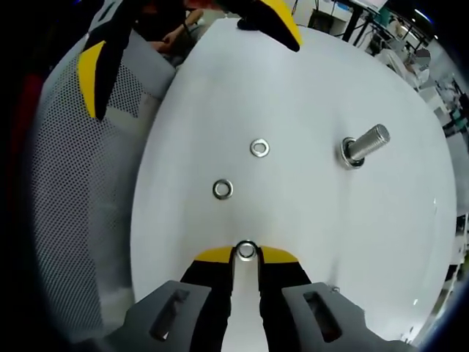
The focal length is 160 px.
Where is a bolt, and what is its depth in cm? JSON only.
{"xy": [364, 144], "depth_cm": 10.7}
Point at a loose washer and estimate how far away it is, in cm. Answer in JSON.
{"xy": [223, 189], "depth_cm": 14.4}
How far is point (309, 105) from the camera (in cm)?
16.5
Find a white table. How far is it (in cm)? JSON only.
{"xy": [315, 242], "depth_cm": 13.1}
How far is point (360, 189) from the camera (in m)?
0.141
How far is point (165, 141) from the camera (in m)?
0.157
